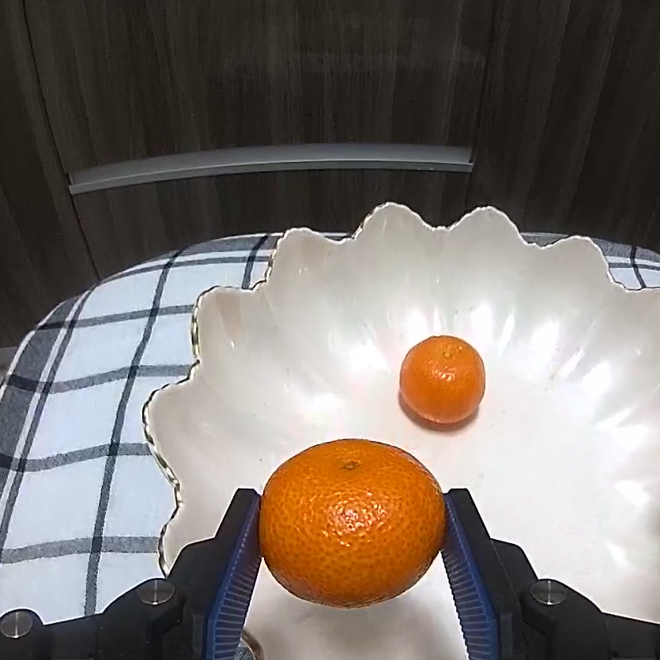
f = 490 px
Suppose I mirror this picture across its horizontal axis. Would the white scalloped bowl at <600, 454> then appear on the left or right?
right

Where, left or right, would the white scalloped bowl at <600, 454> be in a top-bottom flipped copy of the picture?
right

